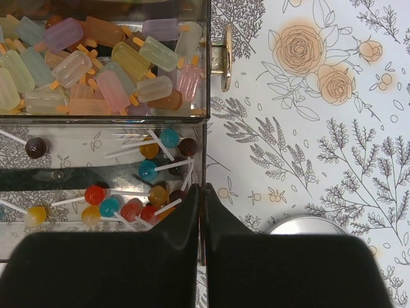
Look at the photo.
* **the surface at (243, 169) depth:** 20.1 centimetres
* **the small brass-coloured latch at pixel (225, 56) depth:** 16.5 centimetres
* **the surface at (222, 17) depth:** 19.3 centimetres
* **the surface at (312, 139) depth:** 20.1 centimetres
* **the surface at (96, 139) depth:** 19.5 centimetres
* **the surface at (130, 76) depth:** 17.3 centimetres
